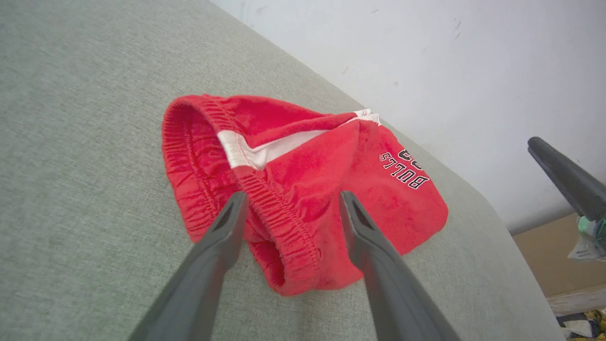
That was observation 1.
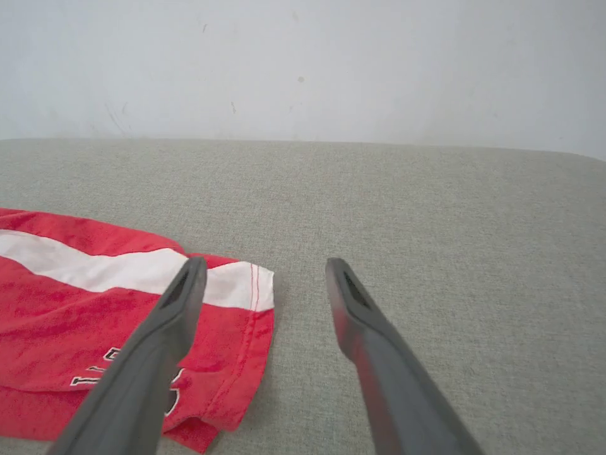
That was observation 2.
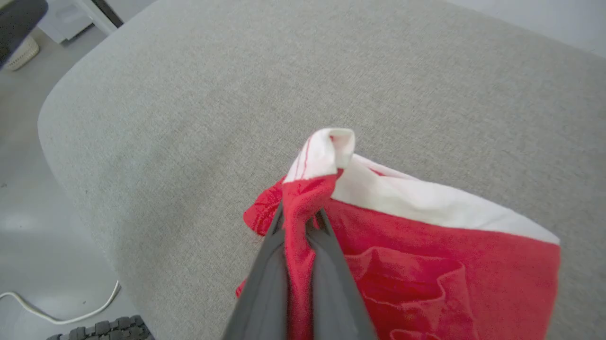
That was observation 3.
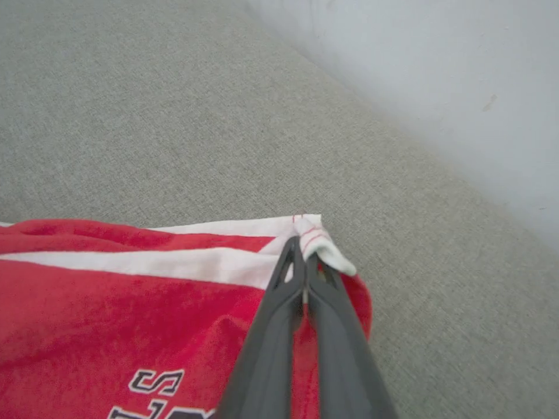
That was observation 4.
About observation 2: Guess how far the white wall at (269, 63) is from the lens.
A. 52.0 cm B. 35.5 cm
A
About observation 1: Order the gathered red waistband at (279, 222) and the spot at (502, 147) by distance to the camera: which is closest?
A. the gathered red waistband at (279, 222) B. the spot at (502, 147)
A
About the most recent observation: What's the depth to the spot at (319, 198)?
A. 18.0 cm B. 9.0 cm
A
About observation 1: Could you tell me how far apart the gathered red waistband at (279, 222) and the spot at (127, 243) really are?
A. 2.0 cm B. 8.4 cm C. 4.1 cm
B
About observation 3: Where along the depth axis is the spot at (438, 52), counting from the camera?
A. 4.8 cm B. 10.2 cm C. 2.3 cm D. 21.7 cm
D
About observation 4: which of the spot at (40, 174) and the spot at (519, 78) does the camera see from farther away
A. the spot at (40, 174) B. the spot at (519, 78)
B
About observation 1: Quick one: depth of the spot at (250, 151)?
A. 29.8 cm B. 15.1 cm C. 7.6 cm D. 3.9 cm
B
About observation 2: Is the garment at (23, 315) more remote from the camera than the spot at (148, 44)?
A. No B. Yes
A
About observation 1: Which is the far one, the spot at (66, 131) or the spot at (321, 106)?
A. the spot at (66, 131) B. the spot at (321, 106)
B
